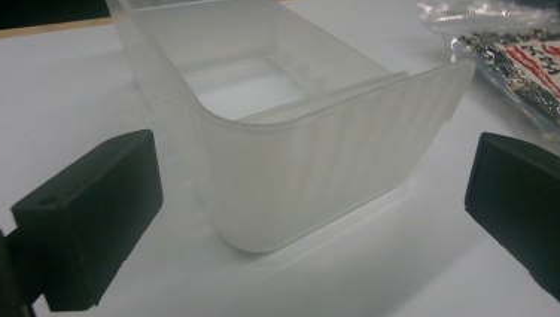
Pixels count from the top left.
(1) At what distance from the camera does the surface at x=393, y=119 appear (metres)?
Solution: approx. 0.132 m
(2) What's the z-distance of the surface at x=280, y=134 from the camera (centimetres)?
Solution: approx. 9.9 cm
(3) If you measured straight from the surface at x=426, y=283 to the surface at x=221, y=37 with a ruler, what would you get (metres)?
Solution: approx. 0.240 m
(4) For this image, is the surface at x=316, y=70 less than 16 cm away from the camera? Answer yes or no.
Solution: no
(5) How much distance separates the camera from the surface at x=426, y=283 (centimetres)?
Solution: approx. 16.0 cm
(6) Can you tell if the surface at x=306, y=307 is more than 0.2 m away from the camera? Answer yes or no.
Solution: no
